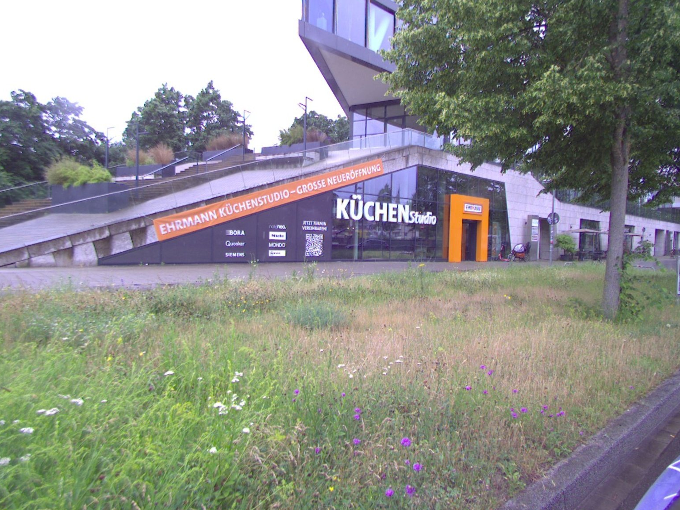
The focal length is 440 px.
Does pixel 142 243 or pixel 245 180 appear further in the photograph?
pixel 245 180

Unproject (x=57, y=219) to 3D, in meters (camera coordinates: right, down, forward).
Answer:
(-9.44, -1.15, 14.42)

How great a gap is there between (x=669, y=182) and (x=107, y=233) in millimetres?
20590

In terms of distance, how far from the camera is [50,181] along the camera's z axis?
18.7m

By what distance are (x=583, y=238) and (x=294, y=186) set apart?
33812 mm

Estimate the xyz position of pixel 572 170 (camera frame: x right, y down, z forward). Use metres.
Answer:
(4.38, -1.54, 8.39)

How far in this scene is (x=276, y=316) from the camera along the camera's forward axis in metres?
6.72

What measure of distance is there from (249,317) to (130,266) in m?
10.7

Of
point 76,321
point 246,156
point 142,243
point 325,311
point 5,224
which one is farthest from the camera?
point 246,156

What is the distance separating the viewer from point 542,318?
23.8 ft

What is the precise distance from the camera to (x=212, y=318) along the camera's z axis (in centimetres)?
607

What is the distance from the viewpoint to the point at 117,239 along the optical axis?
49.9 ft

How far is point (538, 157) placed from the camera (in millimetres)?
8457

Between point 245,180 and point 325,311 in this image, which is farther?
point 245,180

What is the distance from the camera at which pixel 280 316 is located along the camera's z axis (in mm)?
6275

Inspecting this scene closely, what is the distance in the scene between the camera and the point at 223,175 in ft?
75.0

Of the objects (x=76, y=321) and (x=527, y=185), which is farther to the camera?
(x=527, y=185)

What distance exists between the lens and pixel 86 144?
1582 inches

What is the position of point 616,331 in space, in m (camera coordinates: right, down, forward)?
(3.96, 1.05, 6.42)

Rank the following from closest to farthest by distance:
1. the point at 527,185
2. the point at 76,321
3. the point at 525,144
the point at 76,321 < the point at 525,144 < the point at 527,185

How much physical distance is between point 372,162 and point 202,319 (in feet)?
57.8

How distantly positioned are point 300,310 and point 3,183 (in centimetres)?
3556

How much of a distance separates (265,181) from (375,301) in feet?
39.9
